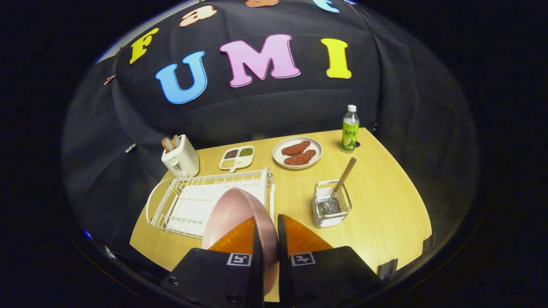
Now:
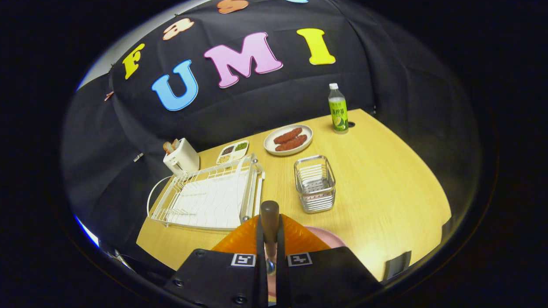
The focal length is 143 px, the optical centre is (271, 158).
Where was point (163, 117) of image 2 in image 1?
[163, 108]
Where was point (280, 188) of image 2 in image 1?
[290, 202]
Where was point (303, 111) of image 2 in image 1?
[310, 122]
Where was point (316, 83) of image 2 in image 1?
[328, 96]
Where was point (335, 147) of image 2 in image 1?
[342, 166]
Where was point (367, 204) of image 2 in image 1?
[366, 222]
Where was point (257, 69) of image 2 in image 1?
[274, 73]
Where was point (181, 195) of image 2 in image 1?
[180, 198]
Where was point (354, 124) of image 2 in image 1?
[359, 144]
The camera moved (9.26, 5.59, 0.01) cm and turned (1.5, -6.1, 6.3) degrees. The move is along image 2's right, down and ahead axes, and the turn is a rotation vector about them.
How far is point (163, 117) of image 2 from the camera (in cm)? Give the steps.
In image 1: (163, 108)
Lens distortion: too large to triangulate
Depth ≈ 69.4 cm
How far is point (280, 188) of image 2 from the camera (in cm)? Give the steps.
In image 1: (290, 202)
Lens distortion: too large to triangulate
Depth ≈ 39.0 cm
